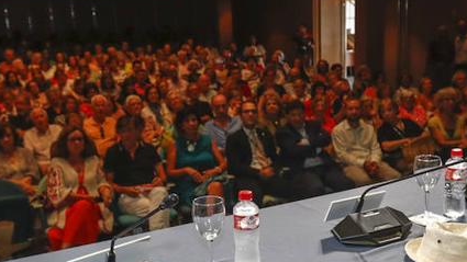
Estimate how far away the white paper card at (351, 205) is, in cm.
230.9
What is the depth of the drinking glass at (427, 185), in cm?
230.9
